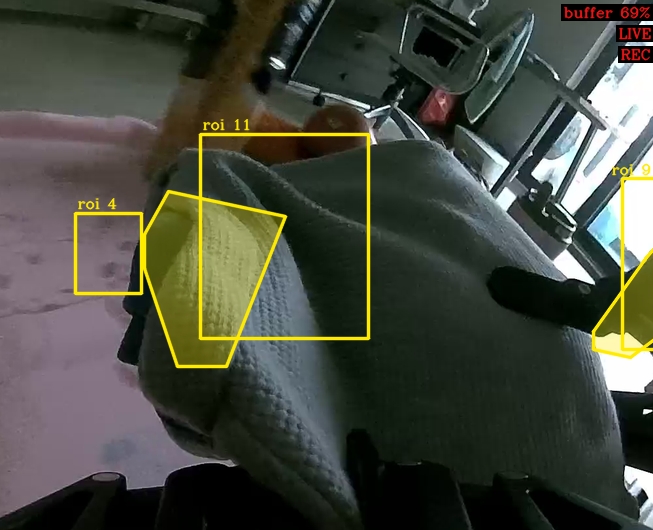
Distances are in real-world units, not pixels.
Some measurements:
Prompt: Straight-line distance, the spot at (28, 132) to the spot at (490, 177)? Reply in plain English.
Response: distance from the spot at (28, 132) to the spot at (490, 177) is roughly 242.7 centimetres

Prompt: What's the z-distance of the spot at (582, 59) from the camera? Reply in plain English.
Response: The spot at (582, 59) sits 233.6 centimetres from the camera.

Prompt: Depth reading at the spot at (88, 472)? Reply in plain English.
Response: The spot at (88, 472) lies at roughly 21.6 centimetres from the camera.

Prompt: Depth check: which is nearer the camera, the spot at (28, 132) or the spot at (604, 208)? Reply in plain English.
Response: Looking at the spot at (28, 132) and the spot at (604, 208), what sits nearer the lens is the spot at (28, 132).

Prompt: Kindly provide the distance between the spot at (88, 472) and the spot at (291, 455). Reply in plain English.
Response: A straight line from the spot at (88, 472) to the spot at (291, 455) would be 18.5 centimetres long.

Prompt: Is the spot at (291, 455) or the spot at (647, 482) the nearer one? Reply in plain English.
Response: Of the spot at (291, 455) and the spot at (647, 482), nearest the camera position is the spot at (291, 455).

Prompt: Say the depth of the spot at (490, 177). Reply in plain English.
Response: From where the picture was taken, the spot at (490, 177) is about 250.6 centimetres away.

